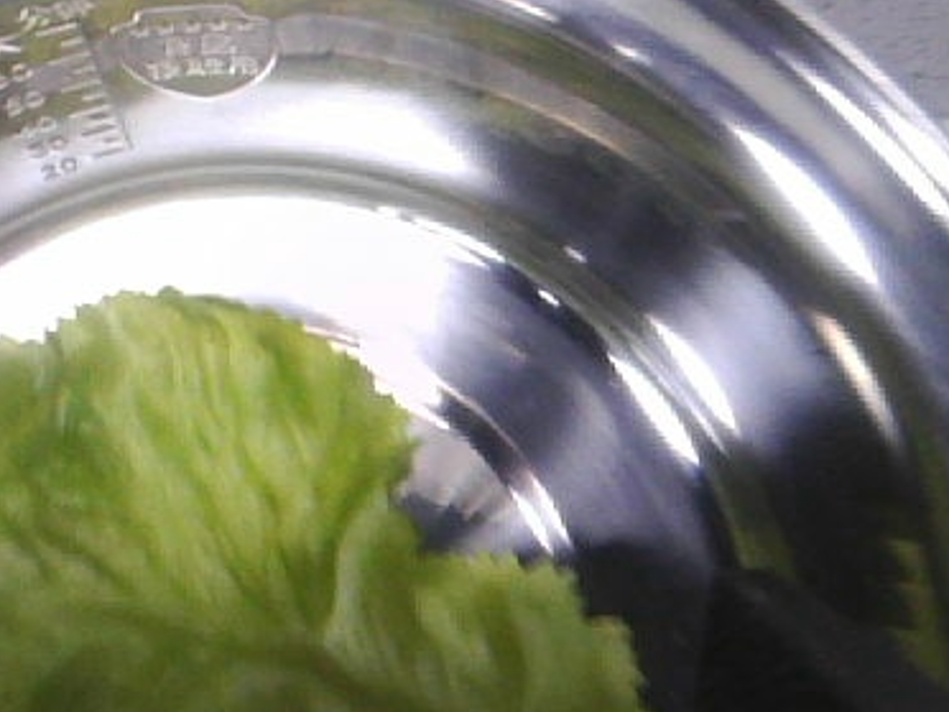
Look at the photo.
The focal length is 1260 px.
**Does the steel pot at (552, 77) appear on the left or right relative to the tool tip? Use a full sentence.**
The steel pot at (552, 77) is positioned to the gripper's right.

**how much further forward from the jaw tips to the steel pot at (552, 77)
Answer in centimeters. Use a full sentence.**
Measured along the approach axis, the fingertips are short of the steel pot at (552, 77) by 10.1 cm.

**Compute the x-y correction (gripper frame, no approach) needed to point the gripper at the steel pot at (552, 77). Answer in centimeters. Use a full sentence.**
The in-plane displacement from the gripper axis to the steel pot at (552, 77) amounts to 3.9 cm right and 3.9 cm up.

